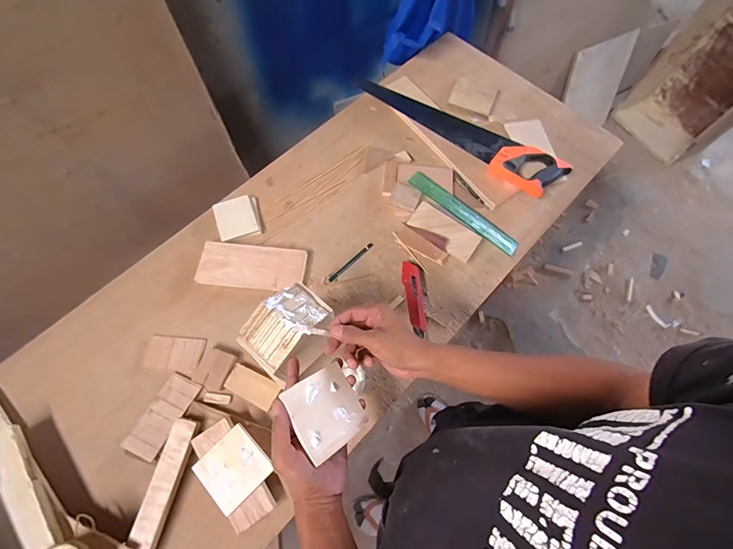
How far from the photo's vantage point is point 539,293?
4.876 feet

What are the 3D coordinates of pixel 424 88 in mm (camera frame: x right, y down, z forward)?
(138, -442, 849)

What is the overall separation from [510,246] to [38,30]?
944 mm

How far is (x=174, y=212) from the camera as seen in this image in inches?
39.67

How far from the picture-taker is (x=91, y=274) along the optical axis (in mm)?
985

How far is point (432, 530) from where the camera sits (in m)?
0.330

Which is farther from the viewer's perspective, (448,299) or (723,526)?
(448,299)

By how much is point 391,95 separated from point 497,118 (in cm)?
25.1

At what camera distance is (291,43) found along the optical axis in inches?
36.71

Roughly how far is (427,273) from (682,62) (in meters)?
1.950

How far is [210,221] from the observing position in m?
0.738

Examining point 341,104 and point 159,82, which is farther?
point 341,104

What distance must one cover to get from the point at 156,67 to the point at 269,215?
0.394 m

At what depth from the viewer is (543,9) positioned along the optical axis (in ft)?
3.969

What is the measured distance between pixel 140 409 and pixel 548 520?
60.5 cm

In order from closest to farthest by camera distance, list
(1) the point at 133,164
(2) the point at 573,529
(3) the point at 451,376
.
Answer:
(2) the point at 573,529 < (3) the point at 451,376 < (1) the point at 133,164

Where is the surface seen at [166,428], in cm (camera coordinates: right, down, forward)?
(-31.6, 24.5, 56.8)

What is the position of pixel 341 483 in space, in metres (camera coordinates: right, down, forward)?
(-0.029, 0.245, 0.420)

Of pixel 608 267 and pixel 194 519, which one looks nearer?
pixel 194 519

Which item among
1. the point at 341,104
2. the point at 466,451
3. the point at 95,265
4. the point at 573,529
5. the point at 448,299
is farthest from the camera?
the point at 341,104

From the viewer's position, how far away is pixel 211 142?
3.022 ft

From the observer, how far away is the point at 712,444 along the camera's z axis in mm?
204

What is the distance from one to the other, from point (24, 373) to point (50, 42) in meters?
0.588
